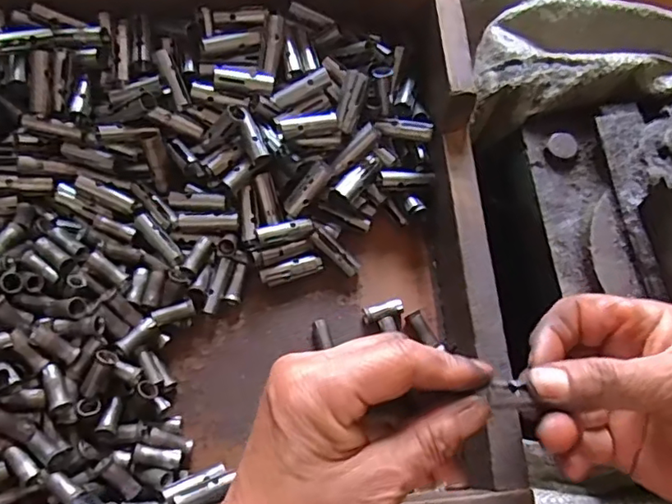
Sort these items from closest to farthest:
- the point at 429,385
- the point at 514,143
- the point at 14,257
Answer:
the point at 429,385
the point at 14,257
the point at 514,143

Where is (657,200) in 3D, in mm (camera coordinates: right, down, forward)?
(175, -28, 310)

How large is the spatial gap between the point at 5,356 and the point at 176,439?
9.9 centimetres

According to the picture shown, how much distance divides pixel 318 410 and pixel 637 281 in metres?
0.219

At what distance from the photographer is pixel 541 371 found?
24.3cm

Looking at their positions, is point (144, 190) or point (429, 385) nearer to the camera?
point (429, 385)

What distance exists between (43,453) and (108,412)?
36 millimetres

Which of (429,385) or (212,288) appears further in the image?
(212,288)

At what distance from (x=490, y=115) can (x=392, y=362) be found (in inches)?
9.38

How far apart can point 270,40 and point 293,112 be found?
1.82 inches

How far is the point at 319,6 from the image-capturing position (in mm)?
369

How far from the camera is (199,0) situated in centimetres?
36.1

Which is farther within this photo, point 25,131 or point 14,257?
point 25,131

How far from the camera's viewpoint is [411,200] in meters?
0.364

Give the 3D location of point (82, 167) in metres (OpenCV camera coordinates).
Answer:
(-0.161, -0.054, 0.363)

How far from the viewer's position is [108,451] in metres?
0.308

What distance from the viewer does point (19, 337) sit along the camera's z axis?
29.7cm

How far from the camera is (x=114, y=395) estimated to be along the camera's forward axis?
0.318m

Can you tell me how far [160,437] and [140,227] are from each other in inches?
4.95

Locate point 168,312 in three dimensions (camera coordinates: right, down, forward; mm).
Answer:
(-98, 36, 335)

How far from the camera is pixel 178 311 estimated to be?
0.338m

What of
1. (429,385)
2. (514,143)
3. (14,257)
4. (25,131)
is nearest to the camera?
(429,385)

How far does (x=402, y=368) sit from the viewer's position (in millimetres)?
213
